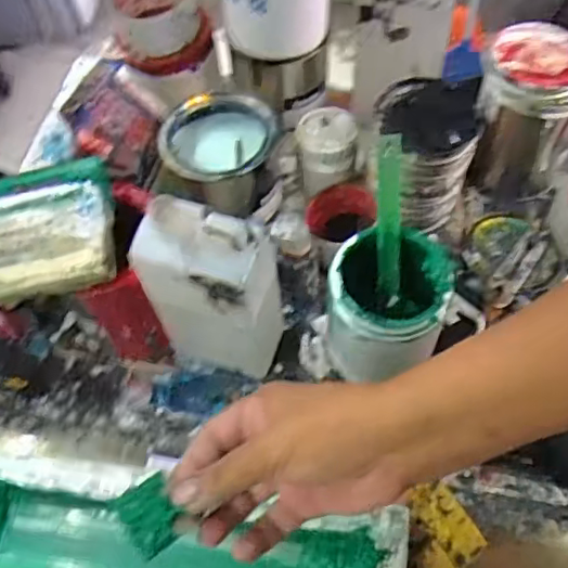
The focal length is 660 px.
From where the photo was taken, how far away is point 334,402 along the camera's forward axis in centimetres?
35.8

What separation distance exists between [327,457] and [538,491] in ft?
1.126

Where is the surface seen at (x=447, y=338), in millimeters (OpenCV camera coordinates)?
(166, 54, 665)

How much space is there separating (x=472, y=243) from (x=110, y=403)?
16.23 inches

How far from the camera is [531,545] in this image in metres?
0.580

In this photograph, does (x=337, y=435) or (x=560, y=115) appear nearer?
(x=337, y=435)

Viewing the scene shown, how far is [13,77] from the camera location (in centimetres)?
203.7

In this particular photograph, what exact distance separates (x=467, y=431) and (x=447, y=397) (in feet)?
0.073

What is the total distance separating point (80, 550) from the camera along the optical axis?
0.582 metres

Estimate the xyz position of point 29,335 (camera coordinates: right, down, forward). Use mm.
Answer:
(-263, 52, 699)

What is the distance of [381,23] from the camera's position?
0.659m

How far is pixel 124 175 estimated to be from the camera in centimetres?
62.5

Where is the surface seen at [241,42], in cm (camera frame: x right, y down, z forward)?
(-4.1, -24.1, 64.7)

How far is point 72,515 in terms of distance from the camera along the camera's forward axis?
599 millimetres

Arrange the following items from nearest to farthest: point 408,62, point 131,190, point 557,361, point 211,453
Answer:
point 557,361 → point 211,453 → point 131,190 → point 408,62

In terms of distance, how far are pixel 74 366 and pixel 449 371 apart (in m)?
0.450

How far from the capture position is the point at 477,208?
2.426 feet

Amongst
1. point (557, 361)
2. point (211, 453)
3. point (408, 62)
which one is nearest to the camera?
point (557, 361)

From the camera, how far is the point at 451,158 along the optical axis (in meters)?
0.616

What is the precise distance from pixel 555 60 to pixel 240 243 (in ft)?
1.313

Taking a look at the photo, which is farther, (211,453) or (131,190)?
(131,190)

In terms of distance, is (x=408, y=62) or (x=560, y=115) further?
(x=408, y=62)

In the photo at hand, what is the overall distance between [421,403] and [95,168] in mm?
358
